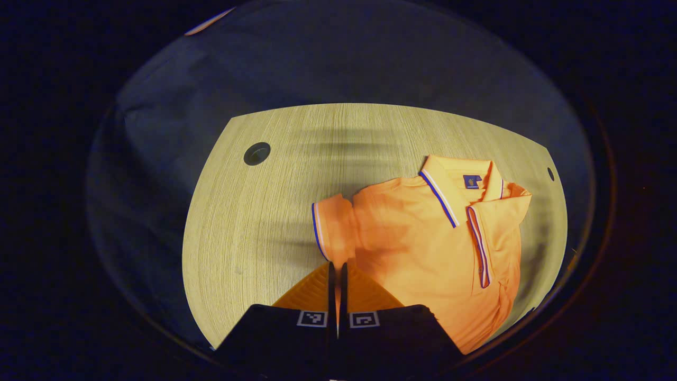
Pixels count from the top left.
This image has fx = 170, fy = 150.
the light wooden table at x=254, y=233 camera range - 223 millimetres
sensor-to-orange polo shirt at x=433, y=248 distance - 190 millimetres
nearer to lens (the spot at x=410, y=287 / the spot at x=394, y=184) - The spot at x=410, y=287
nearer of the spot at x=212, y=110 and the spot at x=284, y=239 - The spot at x=284, y=239
